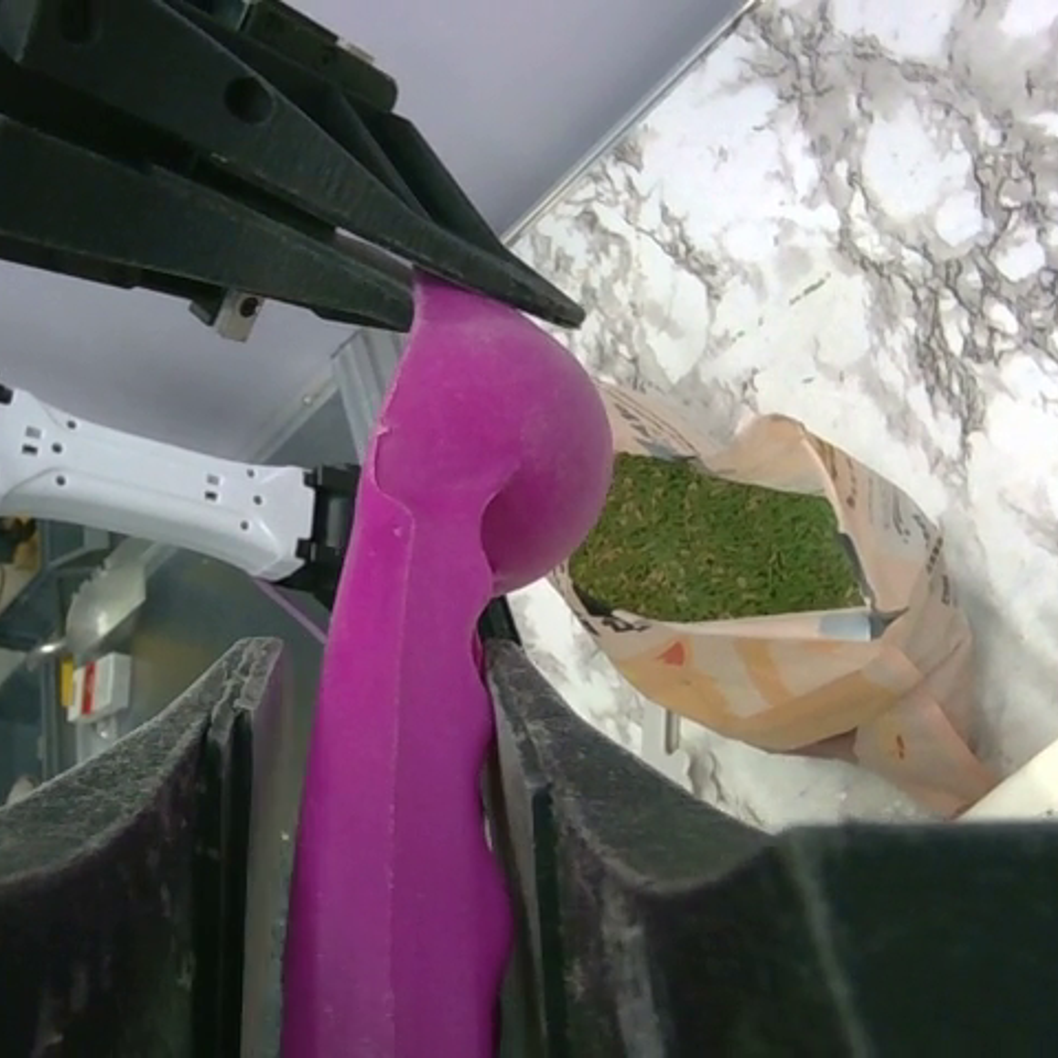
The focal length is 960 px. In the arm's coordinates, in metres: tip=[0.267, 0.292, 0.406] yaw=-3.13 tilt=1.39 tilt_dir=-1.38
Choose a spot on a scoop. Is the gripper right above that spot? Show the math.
Scoop: at (486, 468)
Spot straight below the gripper: (1047, 860)
Error right in the image: about 0.008 m (measured parallel to the ground, though from here the point appears left of the landing spot)
Error up in the image: about 0.036 m
Image right, in the arm's axes = (cos(yaw), sin(yaw)) = (cos(-3.13), sin(-3.13)) = (-1.000, -0.012)
Image up, in the arm's axes = (-sin(yaw), cos(yaw)) = (0.012, -1.000)
Move = error right * image right + error up * image up = 0.008 * (-1.000, -0.012) + 0.036 * (0.012, -1.000) = (-0.008, -0.036) m
Target = tip + move = (0.267, 0.292) + (-0.008, -0.036) = (0.259, 0.256) m
Length of the move = sqrt((-0.008)^2 + (-0.036)^2) = 0.037 m
Lined up (within 0.02 m)? 0.037 >= 0.02, so no
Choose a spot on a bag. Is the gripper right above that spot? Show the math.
Bag: at (836, 684)
Spot straight below the gripper: (1047, 860)
Error right in the image: about -0.037 m
Error up in the image: about 0.064 m
Image right, in the arm's axes = (cos(yaw), sin(yaw)) = (cos(-3.13), sin(-3.13)) = (-1.000, -0.012)
Image up, in the arm's axes = (-sin(yaw), cos(yaw)) = (0.012, -1.000)
Move = error right * image right + error up * image up = -0.037 * (-1.000, -0.012) + 0.064 * (0.012, -1.000) = (0.038, -0.064) m
Target = tip + move = (0.267, 0.292) + (0.038, -0.064) = (0.305, 0.228) m
Length of the move = sqrt(0.038^2 + (-0.064)^2) = 0.074 m
Lined up (within 0.02 m)? 0.074 >= 0.02, so no
